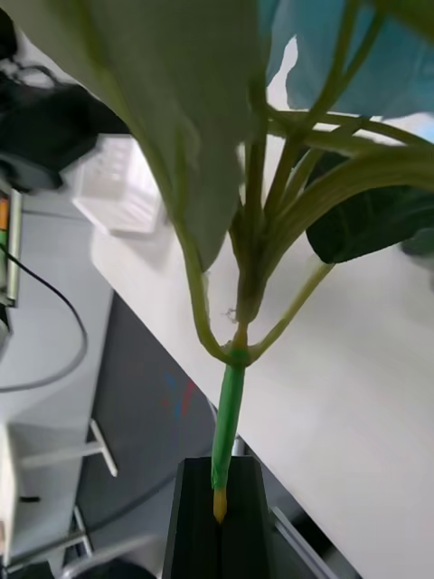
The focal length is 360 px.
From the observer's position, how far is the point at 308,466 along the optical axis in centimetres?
43.1

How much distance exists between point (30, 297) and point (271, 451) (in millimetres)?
2369

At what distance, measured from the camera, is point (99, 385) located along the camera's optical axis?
3.129 metres

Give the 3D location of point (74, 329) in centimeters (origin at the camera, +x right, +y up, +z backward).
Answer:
(-107.4, -30.3, -276.3)

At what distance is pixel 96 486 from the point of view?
3.160 meters

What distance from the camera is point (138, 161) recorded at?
0.807 metres

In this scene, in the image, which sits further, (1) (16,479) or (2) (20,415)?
(2) (20,415)

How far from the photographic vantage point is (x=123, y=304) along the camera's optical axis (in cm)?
272.8

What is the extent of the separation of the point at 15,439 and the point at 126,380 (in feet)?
3.656

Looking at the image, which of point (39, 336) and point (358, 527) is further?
point (39, 336)

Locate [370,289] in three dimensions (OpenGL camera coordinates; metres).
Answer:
(0.166, 0.001, -0.373)

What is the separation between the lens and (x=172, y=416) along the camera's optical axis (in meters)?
2.157

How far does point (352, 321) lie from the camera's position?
0.388 meters

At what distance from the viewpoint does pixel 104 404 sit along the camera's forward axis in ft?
9.938

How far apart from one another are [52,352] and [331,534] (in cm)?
270.7

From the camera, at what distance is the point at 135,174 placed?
0.819m

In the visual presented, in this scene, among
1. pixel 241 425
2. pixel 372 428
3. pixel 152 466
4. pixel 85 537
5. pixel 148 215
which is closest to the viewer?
pixel 372 428

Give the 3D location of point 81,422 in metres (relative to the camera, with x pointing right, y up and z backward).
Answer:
(-1.190, -1.196, -3.221)

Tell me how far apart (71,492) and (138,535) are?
1334 mm

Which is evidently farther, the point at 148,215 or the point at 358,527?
the point at 148,215

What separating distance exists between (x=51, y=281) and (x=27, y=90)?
2395 millimetres

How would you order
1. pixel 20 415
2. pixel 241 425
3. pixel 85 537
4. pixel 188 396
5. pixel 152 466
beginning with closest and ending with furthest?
pixel 241 425
pixel 188 396
pixel 152 466
pixel 20 415
pixel 85 537

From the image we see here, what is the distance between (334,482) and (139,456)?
2.391 metres
